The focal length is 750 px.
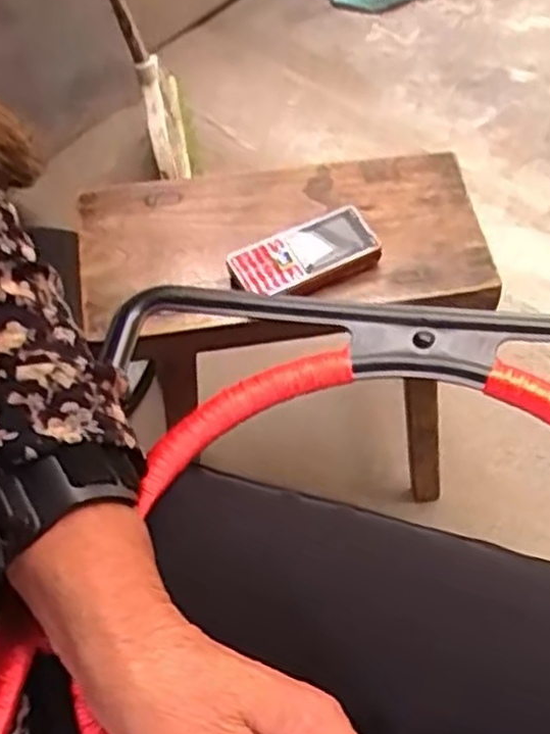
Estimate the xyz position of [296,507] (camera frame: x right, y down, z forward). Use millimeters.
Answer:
(11, 69, 361)

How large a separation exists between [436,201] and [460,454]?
36.0cm

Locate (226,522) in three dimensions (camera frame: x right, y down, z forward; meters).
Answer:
(-0.023, 0.074, 0.352)

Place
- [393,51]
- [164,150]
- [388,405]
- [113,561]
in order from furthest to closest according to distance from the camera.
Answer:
[393,51] → [164,150] → [388,405] → [113,561]

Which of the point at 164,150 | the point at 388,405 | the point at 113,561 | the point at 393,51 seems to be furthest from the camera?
the point at 393,51

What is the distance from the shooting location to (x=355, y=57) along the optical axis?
5.073 ft

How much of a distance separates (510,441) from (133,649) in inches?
30.35

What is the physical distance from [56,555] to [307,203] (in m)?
0.54

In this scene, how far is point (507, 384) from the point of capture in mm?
364

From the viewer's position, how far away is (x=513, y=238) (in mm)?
1278

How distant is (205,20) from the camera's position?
153.8 cm

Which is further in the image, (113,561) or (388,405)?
(388,405)

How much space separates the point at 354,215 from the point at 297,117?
0.74 m

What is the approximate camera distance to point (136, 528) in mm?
298

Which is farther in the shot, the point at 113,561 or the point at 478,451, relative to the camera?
the point at 478,451

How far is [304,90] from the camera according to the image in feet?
4.81

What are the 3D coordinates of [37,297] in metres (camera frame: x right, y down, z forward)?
(-0.098, -0.025, 0.343)

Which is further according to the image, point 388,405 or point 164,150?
point 164,150

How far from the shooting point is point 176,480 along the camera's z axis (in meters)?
0.36

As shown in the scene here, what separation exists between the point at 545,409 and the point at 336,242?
1.366ft

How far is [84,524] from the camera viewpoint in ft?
0.93

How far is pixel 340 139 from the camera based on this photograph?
1371 mm

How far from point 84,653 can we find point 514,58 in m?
1.55
